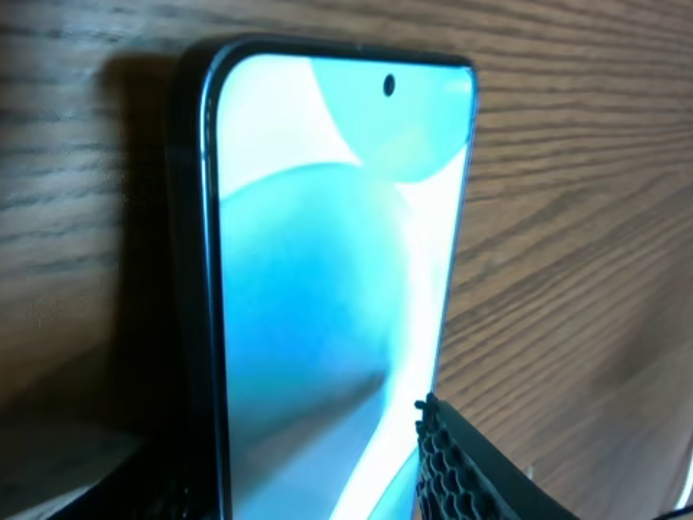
From the tips of the fingers, how far is it to the phone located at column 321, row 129 in cm? A rough figure will do. Answer in JSON. Answer: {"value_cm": 6}
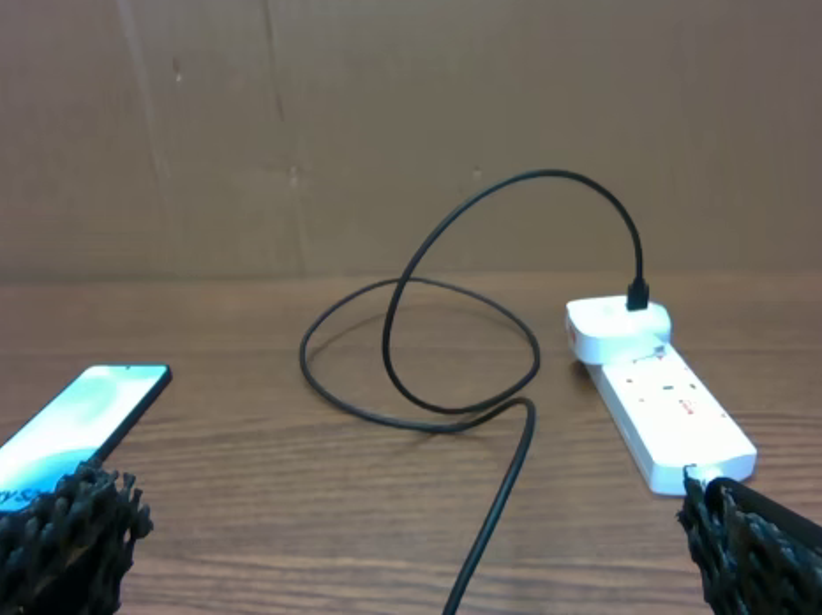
From the tips of the fingers, how far is it to the phone in cm? A rough figure will do. Answer in JSON. Answer: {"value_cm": 39}
